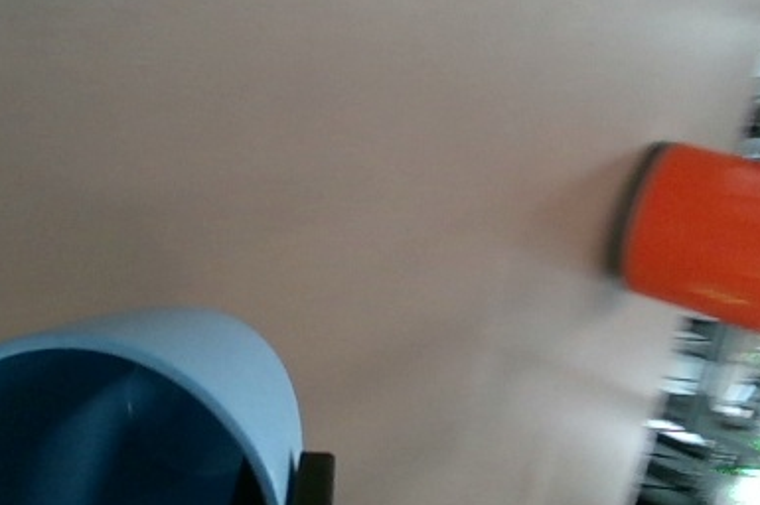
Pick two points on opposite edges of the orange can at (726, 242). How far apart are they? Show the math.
True size ≈ 16.0 cm
Edges: (703, 312), (753, 162)
Size in the image = √((753 - 703)² + (312 - 162)²) = 158 px
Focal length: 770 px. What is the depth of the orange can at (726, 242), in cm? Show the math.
Depth = focal length · true size / size in the image = 770 · 16.0 / 158 = 78.0 cm
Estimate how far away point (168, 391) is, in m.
0.233
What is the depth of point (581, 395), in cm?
91.6
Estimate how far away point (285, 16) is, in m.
0.350
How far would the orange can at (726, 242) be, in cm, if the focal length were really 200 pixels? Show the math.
Depth = focal length · true size / size in the image = 200 · 16.0 / 158 = 20.3 cm
